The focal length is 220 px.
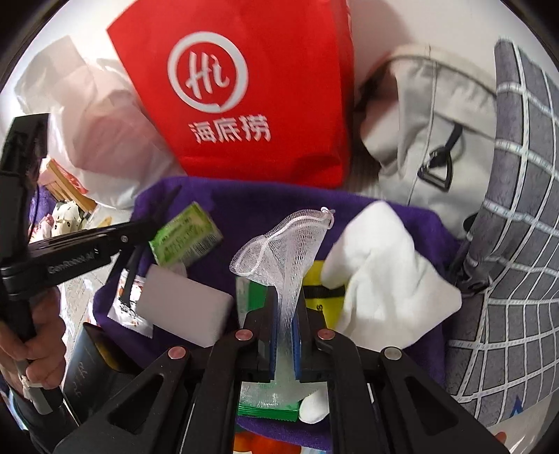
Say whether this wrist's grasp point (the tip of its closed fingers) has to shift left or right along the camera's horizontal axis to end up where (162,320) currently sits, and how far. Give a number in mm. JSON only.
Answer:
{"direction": "left", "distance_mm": 101}

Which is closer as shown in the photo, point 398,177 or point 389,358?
point 389,358

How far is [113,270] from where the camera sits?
198 millimetres

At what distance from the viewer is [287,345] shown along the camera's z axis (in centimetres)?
10.9

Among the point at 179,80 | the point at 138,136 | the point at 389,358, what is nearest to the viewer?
the point at 389,358

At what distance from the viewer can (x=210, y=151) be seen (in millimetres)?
227

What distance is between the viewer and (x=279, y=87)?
5.53 inches

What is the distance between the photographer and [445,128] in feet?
0.407

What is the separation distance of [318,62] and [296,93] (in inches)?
1.30

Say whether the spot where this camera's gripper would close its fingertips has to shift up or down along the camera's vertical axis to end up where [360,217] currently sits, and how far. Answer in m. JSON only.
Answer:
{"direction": "up", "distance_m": 0.049}

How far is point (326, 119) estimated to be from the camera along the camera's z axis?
0.157 metres

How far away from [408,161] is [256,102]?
14.6 cm

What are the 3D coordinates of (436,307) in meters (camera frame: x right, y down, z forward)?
(0.092, 0.042, 0.101)

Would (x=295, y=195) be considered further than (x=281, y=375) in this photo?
Yes

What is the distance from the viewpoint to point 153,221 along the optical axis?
0.170 meters

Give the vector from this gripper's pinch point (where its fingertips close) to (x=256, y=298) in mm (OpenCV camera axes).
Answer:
(-22, 9, 25)

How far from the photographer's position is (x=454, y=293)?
0.103 meters

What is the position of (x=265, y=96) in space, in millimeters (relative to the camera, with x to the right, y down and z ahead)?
(-15, -117, 150)

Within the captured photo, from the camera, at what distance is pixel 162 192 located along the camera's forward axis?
0.251 metres

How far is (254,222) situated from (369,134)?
150 mm

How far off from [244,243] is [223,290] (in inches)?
2.07

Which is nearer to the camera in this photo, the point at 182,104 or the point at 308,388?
the point at 308,388

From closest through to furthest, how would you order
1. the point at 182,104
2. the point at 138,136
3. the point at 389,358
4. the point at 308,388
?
the point at 389,358 < the point at 308,388 < the point at 182,104 < the point at 138,136

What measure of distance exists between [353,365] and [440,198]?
17.1cm

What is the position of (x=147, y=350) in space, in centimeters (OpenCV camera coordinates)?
(-13.2, 10.8, 15.5)

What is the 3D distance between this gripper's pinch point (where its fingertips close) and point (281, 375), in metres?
0.049

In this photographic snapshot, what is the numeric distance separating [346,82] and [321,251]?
0.157 metres
